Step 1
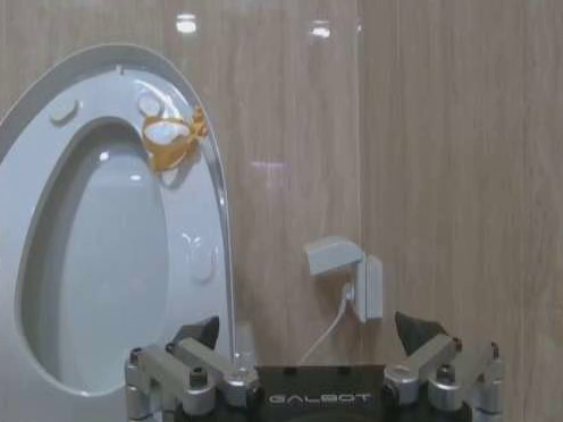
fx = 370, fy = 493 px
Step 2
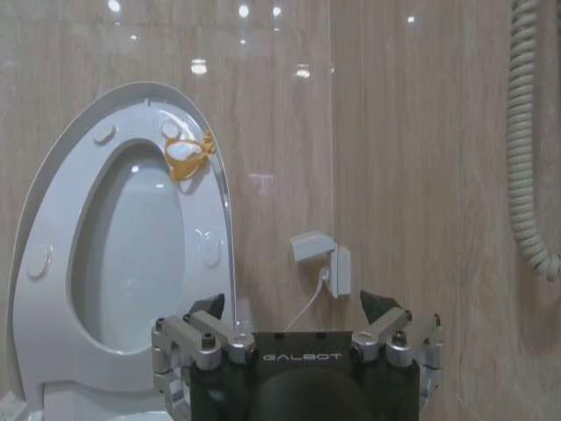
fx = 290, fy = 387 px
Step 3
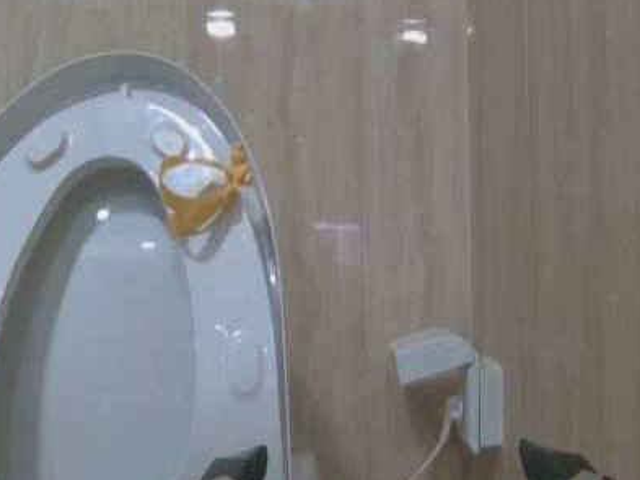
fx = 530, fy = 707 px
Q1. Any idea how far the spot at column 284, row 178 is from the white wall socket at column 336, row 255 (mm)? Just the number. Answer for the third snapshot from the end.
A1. 191

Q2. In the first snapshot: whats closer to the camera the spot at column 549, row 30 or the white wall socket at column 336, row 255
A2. spot at column 549, row 30

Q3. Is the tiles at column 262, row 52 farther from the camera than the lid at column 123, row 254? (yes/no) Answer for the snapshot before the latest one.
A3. Yes.

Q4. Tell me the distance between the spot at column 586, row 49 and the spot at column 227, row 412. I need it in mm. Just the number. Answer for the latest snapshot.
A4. 426

